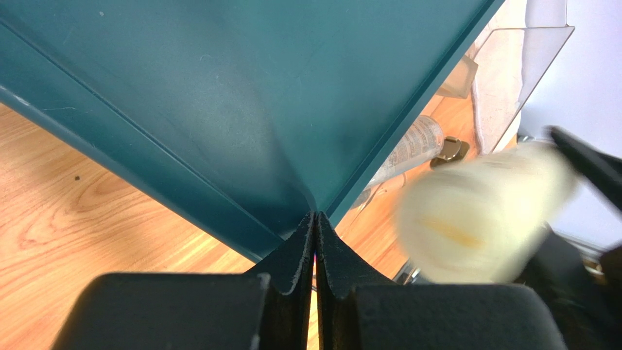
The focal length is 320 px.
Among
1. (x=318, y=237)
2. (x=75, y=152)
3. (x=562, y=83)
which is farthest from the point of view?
(x=562, y=83)

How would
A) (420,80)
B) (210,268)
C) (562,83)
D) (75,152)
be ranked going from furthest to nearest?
(562,83)
(210,268)
(75,152)
(420,80)

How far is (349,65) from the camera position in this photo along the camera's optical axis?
0.453 feet

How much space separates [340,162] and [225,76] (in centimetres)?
6.7

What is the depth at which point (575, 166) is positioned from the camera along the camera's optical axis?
0.503ft

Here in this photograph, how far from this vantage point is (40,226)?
216 millimetres

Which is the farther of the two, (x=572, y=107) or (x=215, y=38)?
(x=572, y=107)

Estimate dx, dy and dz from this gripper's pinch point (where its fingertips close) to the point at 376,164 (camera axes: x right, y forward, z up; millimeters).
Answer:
(32, 14, 26)

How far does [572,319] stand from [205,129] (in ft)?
0.592

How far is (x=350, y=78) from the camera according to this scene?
0.461 ft

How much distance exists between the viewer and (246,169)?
122mm

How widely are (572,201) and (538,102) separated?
0.262 metres

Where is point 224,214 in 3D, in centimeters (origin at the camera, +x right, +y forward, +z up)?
(-3.5, 12.0, -1.4)

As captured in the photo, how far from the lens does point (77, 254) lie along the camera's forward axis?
0.235m

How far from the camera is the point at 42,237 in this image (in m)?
0.218

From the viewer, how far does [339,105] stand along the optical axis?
0.141m

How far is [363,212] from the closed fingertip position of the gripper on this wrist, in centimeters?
28.7

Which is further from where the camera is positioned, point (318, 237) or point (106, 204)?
point (106, 204)

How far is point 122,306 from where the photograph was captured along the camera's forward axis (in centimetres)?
3.1

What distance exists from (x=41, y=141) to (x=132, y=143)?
0.545 feet

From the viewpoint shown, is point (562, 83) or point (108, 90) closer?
point (108, 90)

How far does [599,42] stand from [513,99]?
0.144m

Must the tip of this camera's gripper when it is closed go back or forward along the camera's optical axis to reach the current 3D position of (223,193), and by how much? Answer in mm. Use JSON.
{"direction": "back", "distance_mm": 30}

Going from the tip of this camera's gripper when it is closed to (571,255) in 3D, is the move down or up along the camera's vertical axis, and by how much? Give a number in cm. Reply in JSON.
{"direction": "down", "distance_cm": 2.6}

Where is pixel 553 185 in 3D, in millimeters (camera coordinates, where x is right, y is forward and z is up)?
(105, 138, -3)

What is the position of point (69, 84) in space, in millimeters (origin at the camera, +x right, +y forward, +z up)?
(-65, 82, 25)

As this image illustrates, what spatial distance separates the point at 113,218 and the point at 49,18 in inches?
7.92
